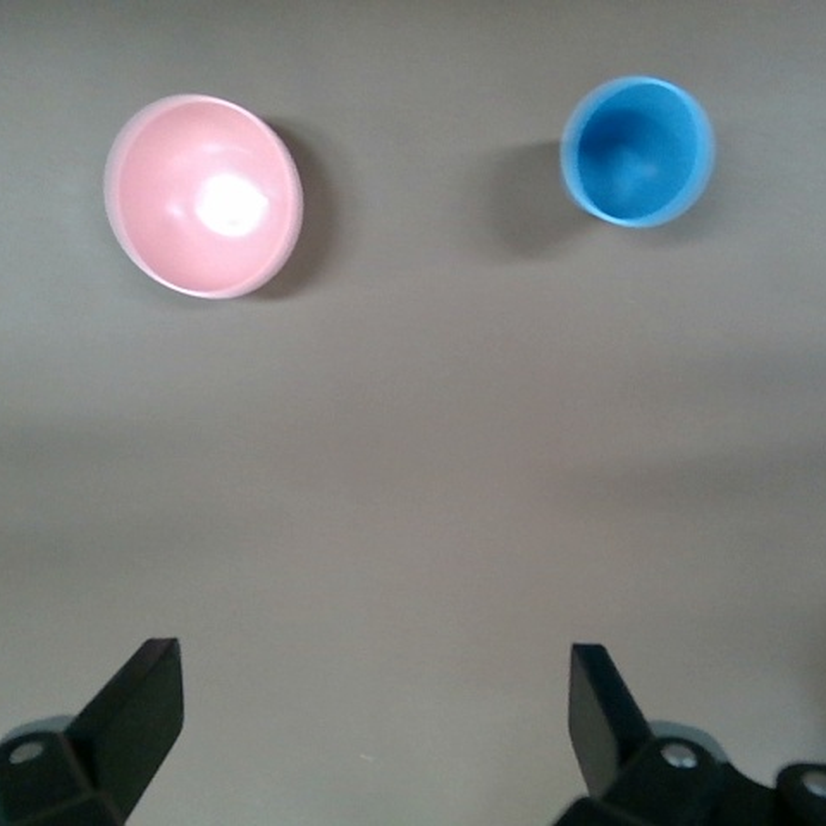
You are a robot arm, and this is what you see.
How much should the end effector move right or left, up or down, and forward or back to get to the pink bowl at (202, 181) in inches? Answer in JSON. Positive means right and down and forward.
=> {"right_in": -6.2, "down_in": -7.8, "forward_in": 14.5}
